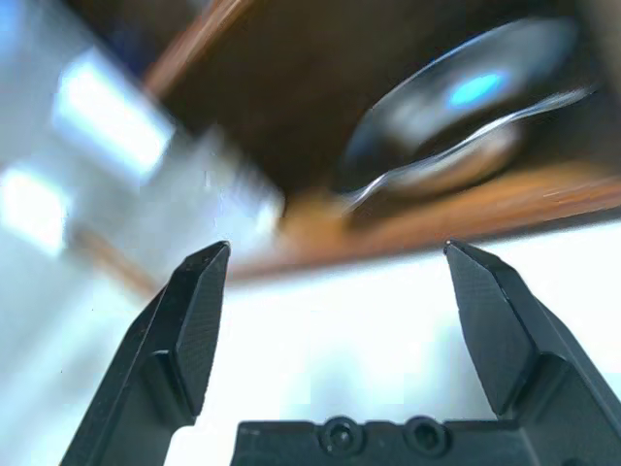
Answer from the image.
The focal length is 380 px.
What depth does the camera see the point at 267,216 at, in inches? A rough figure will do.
14 inches
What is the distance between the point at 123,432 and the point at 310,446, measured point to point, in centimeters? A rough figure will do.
3 centimeters
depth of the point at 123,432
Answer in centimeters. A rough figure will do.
6 centimeters
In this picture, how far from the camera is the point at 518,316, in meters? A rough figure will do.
0.07 meters
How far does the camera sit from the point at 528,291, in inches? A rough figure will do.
3 inches
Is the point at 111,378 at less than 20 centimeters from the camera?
yes
